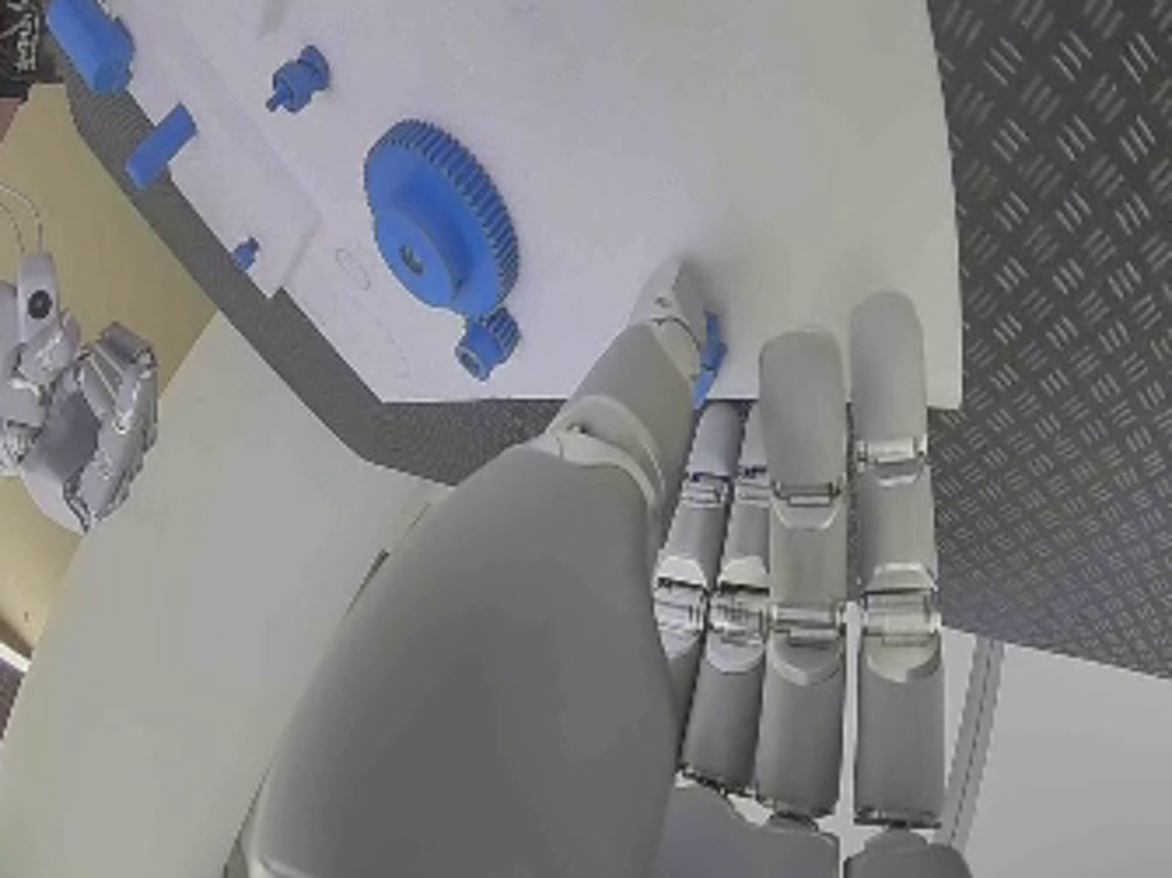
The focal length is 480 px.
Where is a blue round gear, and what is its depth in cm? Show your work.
Pixel: (442, 229)
Edges: (392, 128), (484, 312)
Size in the image = √((484 - 392)² + (312 - 128)²) = 206 px
Actual size ≈ 5.7 cm
Distance = focal length × actual size / size in the image = 480 × 5.7 / 206 = 13.3 cm
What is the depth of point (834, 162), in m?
0.079
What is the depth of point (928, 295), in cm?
8.7
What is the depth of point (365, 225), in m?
0.177
